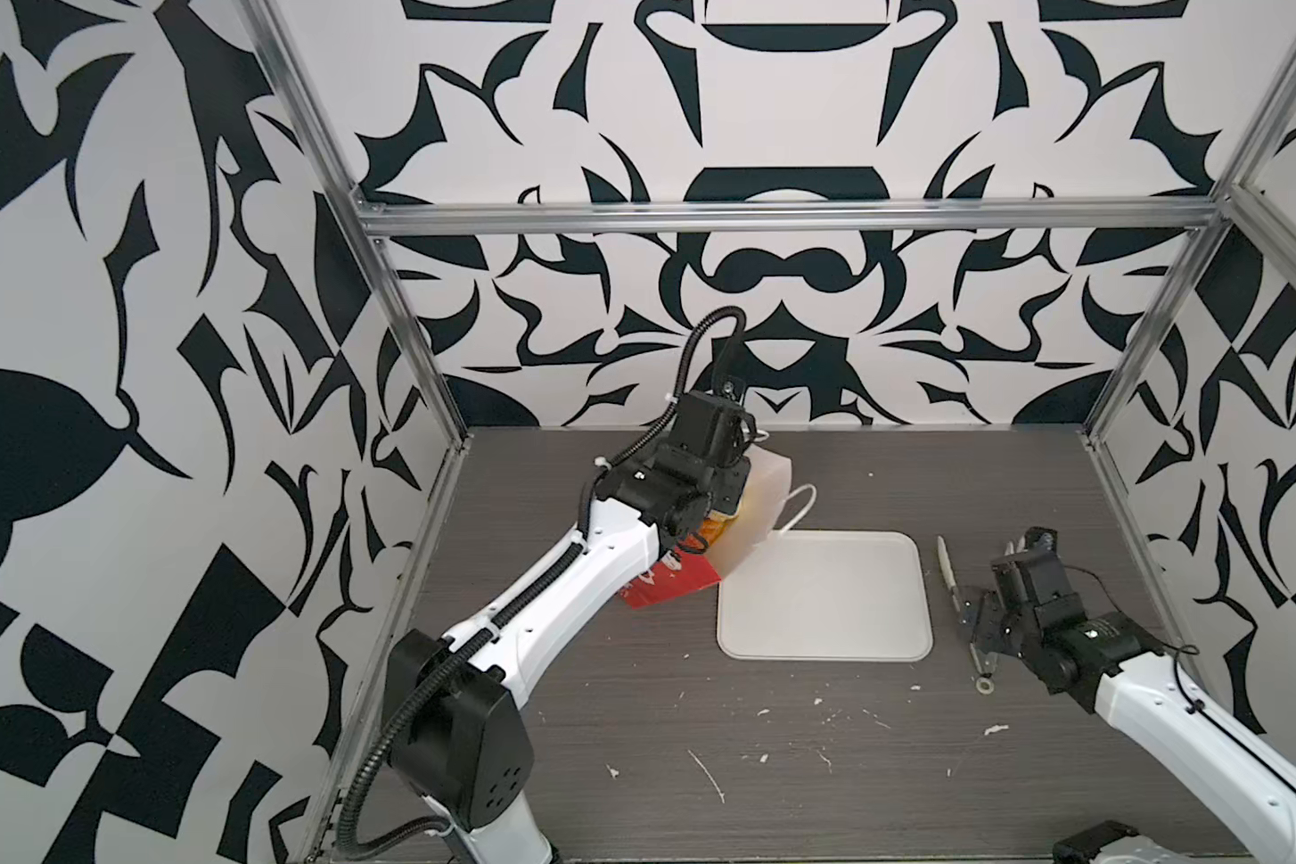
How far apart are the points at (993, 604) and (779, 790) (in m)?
0.347
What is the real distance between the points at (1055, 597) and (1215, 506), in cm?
49.5
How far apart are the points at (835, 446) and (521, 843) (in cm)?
82.5
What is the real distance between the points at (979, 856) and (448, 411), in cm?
107.9
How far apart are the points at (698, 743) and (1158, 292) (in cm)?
96.7
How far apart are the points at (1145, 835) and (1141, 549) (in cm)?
59.8
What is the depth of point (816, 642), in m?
0.947
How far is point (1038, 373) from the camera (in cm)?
118.6
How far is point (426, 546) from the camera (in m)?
1.132
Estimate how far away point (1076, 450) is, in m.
1.226
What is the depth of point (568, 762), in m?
0.855
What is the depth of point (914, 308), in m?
1.088
